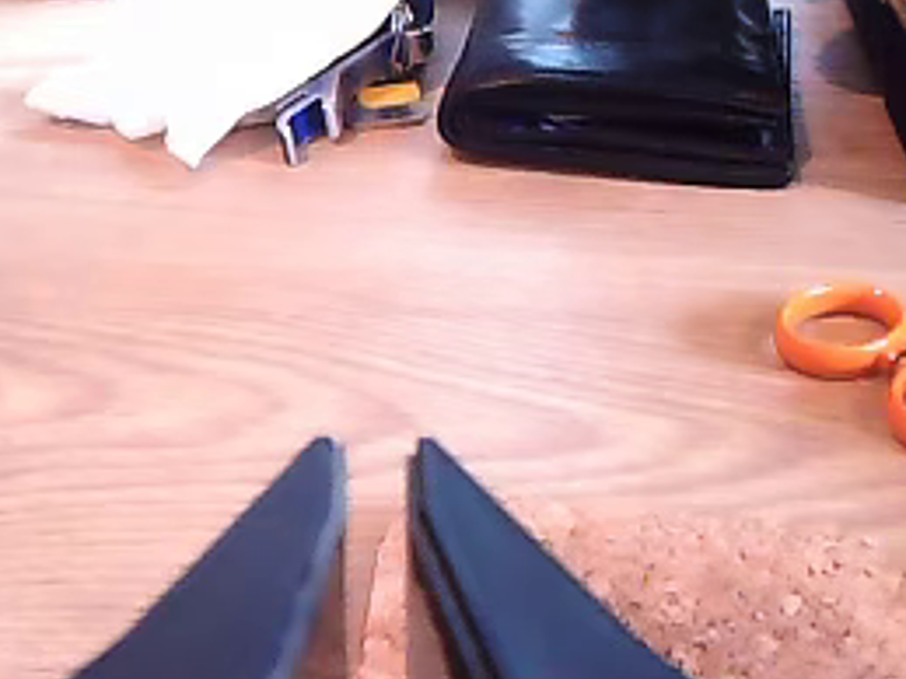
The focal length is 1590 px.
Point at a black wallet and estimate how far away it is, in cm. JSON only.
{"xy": [620, 57], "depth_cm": 42.8}
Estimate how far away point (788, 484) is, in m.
0.32
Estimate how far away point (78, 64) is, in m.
0.49
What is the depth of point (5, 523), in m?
0.32
